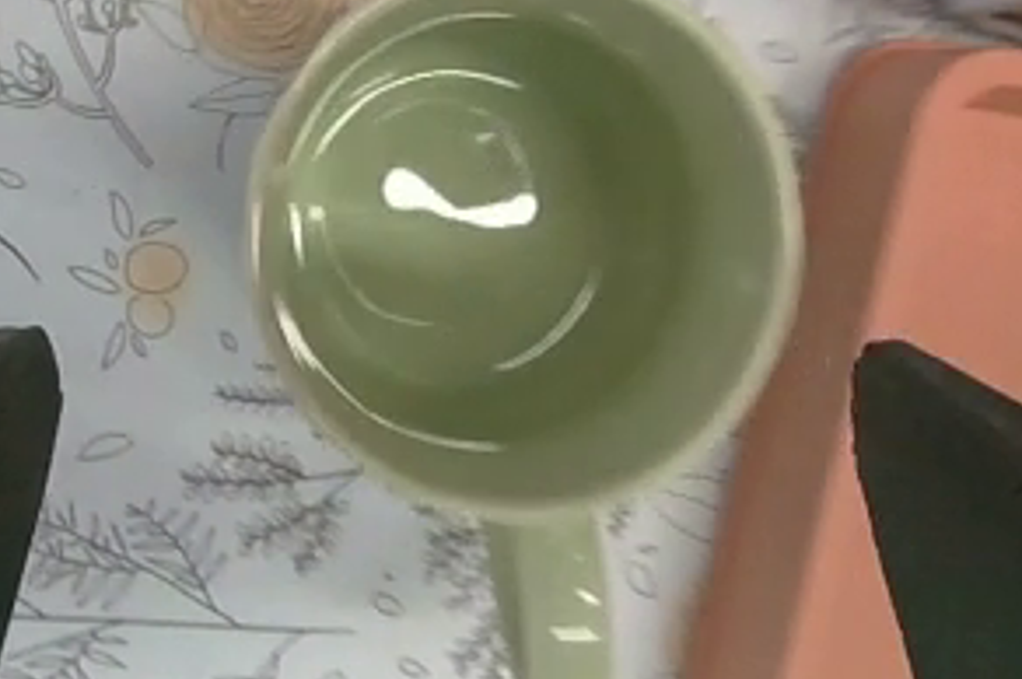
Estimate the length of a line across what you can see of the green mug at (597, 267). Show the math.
Physical span ≈ 8.3 cm
Edge pixels: (354, 451), (778, 131)
Span in the image = sqrt((778 - 354)^2 + (451 - 131)^2) = 531 px
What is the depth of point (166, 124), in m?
0.289
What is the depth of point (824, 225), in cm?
29.6
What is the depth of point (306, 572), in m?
0.294
